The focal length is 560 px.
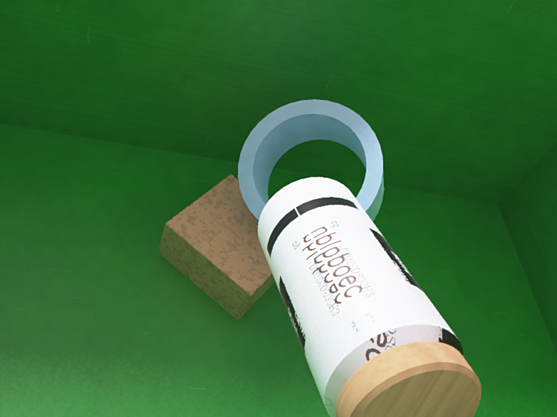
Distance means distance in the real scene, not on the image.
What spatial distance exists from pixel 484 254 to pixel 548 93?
0.155 m

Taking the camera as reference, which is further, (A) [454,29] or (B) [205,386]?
(A) [454,29]

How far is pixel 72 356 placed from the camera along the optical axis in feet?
1.161

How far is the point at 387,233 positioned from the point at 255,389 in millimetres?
199

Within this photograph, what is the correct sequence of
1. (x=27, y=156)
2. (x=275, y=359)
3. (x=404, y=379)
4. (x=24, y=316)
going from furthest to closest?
(x=27, y=156) → (x=275, y=359) → (x=24, y=316) → (x=404, y=379)

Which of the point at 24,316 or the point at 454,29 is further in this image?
the point at 454,29

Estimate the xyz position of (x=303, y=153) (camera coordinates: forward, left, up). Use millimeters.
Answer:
(501, -23, 49)

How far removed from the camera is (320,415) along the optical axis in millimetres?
380

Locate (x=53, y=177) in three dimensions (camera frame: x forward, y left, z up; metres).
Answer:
(0.433, 0.174, 0.024)

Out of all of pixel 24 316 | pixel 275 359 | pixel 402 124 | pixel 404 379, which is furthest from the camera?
pixel 402 124

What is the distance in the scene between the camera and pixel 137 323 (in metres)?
0.381

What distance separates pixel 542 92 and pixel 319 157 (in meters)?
0.193

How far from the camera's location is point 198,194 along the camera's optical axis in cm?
46.6

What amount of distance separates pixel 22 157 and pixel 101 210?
0.077 metres

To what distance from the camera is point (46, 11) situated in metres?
0.375

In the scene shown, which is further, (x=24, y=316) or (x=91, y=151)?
(x=91, y=151)

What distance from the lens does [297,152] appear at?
0.499 meters

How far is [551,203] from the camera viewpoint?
50.8 centimetres

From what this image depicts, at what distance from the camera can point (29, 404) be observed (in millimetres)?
329

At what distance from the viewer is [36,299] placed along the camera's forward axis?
369 millimetres

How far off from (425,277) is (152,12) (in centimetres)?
30.7

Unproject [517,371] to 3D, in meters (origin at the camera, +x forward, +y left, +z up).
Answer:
(0.454, -0.194, -0.132)

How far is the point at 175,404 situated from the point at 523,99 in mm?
363
